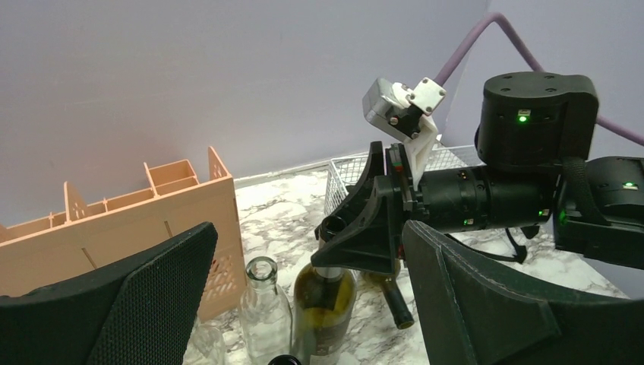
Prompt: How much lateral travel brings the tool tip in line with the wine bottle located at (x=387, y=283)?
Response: right 11 centimeters

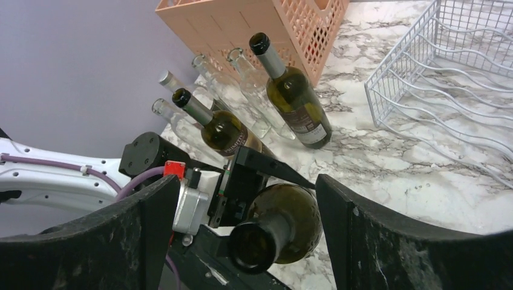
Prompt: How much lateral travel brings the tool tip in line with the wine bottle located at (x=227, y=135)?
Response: left 5 centimeters

